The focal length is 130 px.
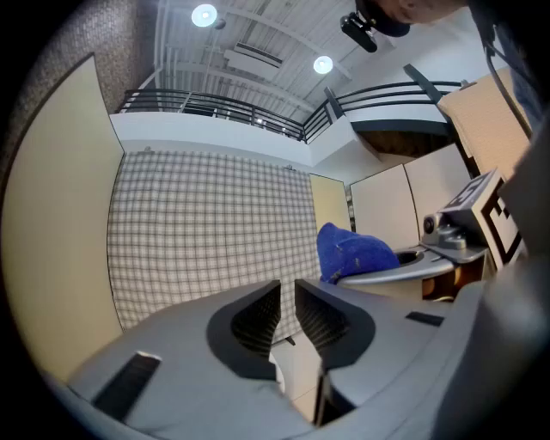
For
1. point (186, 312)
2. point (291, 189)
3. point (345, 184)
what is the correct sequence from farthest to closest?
point (345, 184) → point (291, 189) → point (186, 312)

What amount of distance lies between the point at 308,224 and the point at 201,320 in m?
1.240

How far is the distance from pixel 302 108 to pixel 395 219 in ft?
8.990

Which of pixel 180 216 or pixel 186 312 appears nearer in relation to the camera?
pixel 186 312

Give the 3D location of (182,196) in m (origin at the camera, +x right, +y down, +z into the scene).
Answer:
(-0.660, -0.160, 0.742)

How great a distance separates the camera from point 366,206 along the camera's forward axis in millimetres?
1449

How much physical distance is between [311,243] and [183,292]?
44.26 inches

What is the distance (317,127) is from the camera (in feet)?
6.999

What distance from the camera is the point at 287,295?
3.383 ft

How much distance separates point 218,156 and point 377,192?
1725 mm

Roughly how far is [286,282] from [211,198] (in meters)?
0.890

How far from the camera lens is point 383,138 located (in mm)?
1469

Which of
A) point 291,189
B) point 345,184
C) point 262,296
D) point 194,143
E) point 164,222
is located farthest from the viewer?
point 345,184

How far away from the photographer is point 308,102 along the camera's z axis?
2.134m

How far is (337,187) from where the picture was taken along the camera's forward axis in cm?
159.0

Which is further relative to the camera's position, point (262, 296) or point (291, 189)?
point (291, 189)

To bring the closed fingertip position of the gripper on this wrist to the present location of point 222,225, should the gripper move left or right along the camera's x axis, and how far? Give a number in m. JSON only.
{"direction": "left", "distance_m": 0.415}

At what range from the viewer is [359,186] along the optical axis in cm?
154.8

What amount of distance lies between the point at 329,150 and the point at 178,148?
1.906 metres

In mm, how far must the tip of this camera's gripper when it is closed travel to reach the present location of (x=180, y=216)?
904

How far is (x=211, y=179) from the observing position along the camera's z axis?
85.4cm

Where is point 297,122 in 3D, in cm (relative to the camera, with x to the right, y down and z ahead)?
(33.6, -194.2, 220.4)

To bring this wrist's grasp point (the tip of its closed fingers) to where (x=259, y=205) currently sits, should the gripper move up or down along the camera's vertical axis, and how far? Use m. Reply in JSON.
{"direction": "up", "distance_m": 0.167}

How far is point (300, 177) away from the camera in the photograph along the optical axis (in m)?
1.286

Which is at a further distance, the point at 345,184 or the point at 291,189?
the point at 345,184

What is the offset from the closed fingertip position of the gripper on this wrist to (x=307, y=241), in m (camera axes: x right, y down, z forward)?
(0.245, 0.148, 1.106)

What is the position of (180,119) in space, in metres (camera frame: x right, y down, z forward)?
(-1.025, -1.023, 0.920)
